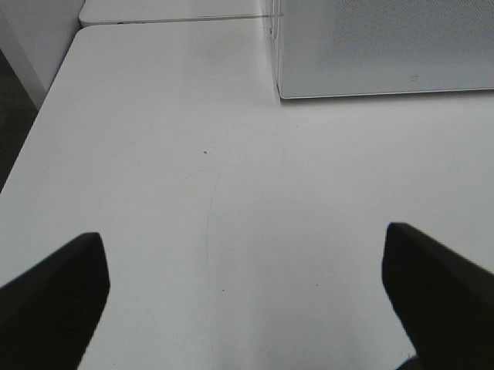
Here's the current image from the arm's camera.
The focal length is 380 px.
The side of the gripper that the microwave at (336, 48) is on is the right.
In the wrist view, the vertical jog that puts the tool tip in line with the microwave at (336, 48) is 43 mm up.
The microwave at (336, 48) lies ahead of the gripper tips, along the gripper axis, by 393 mm.
